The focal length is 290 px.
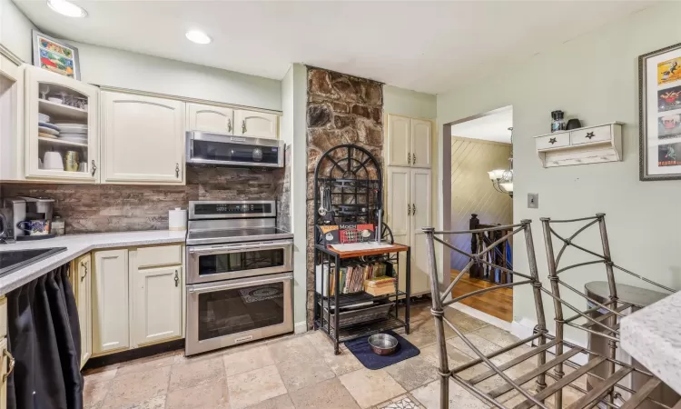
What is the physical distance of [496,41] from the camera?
216 centimetres

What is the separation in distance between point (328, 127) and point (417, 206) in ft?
4.30

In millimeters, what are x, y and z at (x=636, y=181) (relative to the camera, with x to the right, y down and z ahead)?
(1871, -147, 1812)

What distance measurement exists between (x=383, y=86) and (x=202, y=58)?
172 cm

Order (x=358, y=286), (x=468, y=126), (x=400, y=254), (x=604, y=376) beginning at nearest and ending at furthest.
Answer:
1. (x=604, y=376)
2. (x=358, y=286)
3. (x=400, y=254)
4. (x=468, y=126)

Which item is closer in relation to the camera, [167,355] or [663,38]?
[663,38]

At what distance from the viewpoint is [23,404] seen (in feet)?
3.77

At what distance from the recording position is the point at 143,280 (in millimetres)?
2061

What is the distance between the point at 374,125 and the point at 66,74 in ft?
8.12

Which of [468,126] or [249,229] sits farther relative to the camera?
[468,126]

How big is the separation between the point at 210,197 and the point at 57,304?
145cm

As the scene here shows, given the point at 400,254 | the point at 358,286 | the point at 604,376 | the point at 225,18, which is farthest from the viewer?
the point at 400,254

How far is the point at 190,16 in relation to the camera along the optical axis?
1.89 m

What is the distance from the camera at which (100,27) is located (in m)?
2.00

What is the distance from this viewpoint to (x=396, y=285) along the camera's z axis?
2539 millimetres

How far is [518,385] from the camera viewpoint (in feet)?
2.86

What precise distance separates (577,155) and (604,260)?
0.94 meters

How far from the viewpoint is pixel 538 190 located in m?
2.32

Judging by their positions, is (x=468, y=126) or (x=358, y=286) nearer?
(x=358, y=286)

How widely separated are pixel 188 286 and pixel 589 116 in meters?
3.15

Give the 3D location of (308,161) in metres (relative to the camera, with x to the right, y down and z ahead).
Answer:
(-0.29, -0.39, 2.58)

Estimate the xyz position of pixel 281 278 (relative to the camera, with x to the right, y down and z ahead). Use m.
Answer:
(-0.50, 0.63, 2.44)

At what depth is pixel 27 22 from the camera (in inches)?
74.9
